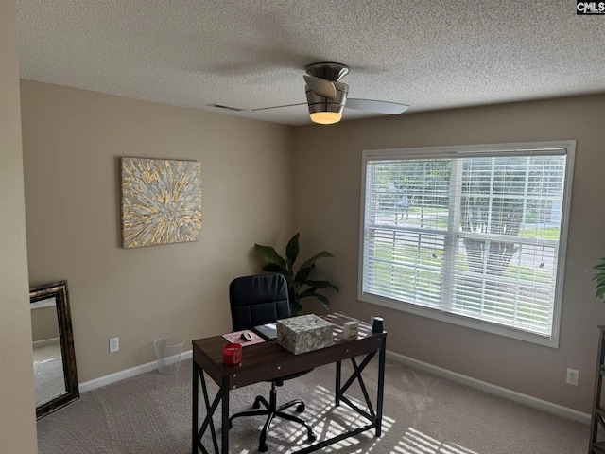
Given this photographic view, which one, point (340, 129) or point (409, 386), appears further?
point (340, 129)

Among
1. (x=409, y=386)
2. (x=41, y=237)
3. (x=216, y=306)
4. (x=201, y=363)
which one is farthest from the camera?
(x=216, y=306)

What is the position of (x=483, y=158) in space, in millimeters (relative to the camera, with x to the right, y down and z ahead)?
(1484, -562, 3326)

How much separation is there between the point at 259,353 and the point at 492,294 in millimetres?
2088

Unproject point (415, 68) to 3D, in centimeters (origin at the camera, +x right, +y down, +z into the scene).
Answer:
(63, -88, 227)

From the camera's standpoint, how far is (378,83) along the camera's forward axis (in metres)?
2.63

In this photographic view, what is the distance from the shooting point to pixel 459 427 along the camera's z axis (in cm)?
288

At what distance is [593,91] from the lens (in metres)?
2.68

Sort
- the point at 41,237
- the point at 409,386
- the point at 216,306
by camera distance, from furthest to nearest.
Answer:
the point at 216,306 → the point at 409,386 → the point at 41,237

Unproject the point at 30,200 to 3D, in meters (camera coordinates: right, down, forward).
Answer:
(-1.94, -0.19, 2.89)

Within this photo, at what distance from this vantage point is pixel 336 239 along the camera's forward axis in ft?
14.4

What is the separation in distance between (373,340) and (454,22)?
6.25 ft

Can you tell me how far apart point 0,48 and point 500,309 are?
3494mm

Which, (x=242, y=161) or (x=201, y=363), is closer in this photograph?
(x=201, y=363)

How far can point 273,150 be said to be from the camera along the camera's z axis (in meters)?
4.50

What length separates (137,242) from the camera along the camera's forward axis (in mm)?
3443

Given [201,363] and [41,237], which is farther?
[41,237]

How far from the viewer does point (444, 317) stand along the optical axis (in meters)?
3.63

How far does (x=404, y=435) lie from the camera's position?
281cm

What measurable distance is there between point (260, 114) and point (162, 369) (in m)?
2.53

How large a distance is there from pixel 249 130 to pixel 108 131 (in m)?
1.43

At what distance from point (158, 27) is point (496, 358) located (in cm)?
337

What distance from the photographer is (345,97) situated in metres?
2.25
